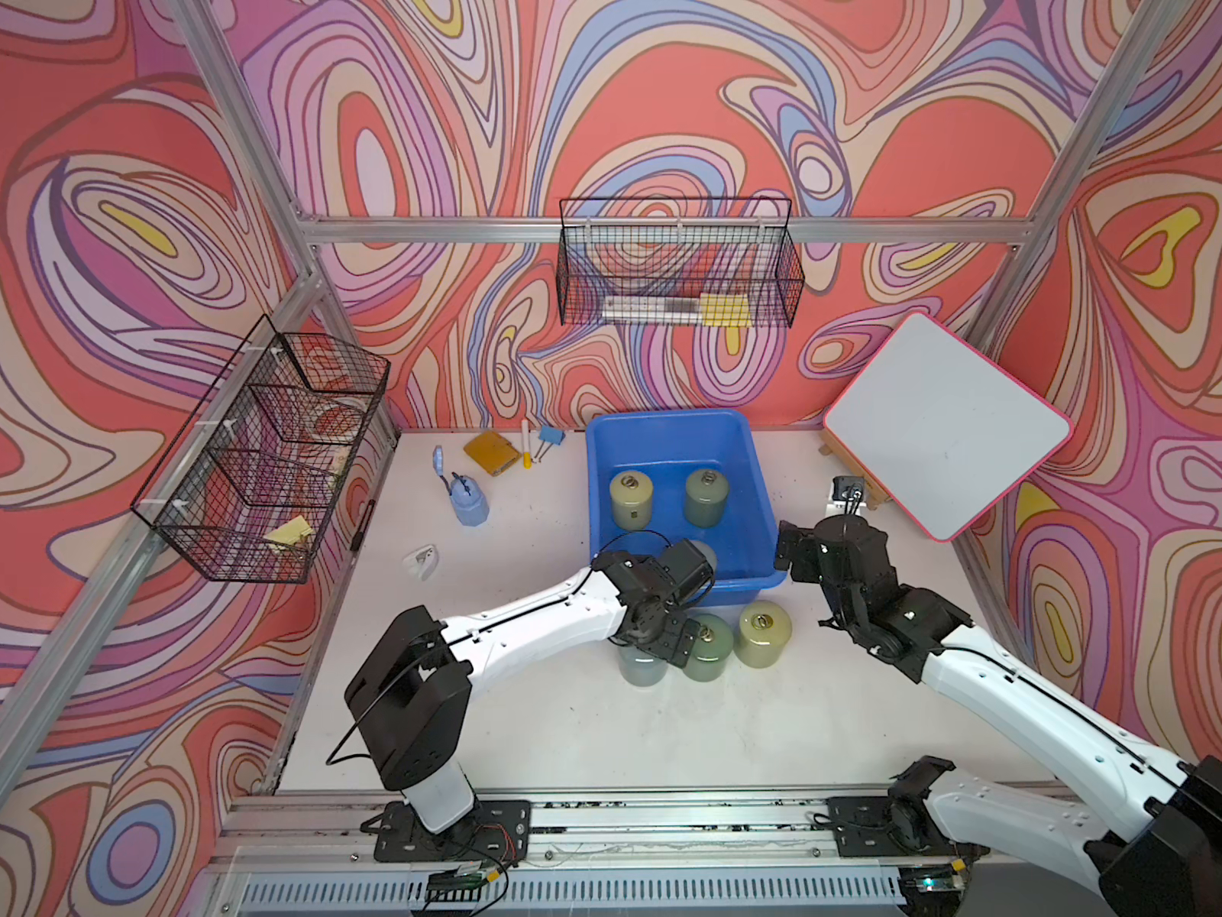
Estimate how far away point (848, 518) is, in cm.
61.4
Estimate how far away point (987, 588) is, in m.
1.033
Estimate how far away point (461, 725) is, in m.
0.467
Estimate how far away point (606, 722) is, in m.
0.845
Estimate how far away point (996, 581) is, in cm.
103.6
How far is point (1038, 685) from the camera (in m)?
0.479
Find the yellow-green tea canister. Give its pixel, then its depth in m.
(764, 626), 0.836 m
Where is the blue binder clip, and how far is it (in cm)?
(549, 435), 120.7 cm
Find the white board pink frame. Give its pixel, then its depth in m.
(944, 432), 1.143 m
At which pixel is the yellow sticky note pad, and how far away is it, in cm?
(494, 454), 117.3 cm
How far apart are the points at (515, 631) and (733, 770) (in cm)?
50.0
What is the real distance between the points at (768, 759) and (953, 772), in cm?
25.2
